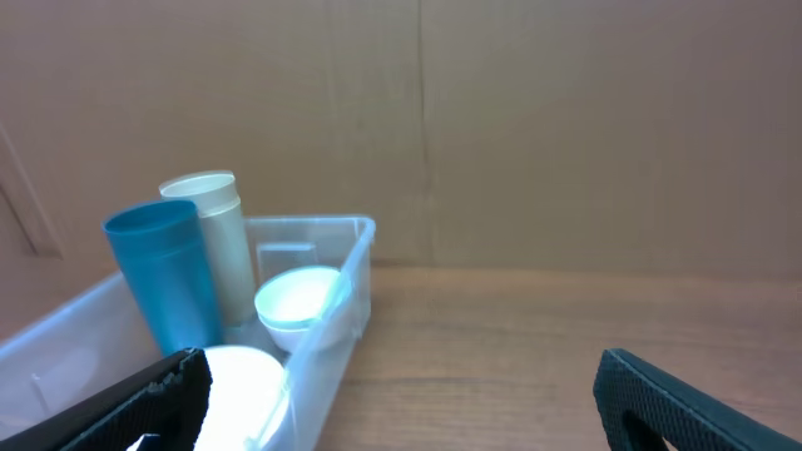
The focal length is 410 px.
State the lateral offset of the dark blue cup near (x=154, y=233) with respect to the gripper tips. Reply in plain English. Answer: Around 245 millimeters left.
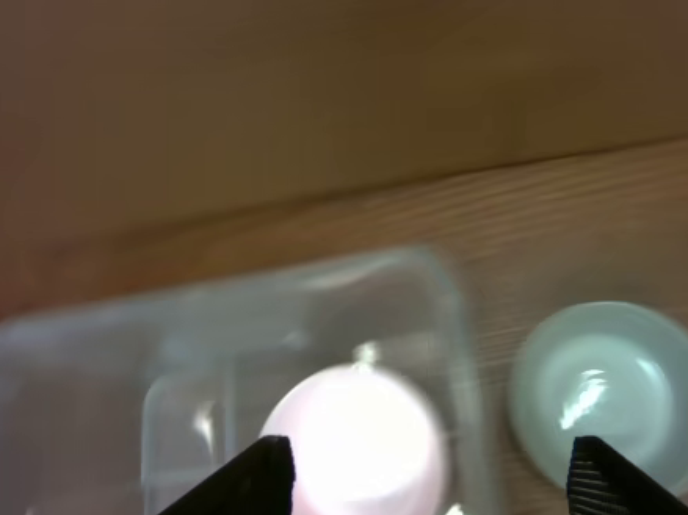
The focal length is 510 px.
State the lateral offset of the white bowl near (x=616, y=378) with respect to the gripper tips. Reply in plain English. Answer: Around 133 millimeters right.
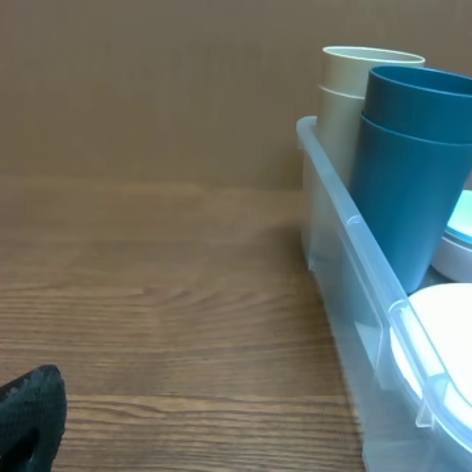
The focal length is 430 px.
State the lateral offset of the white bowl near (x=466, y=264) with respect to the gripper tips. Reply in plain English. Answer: Around 179 millimeters right.
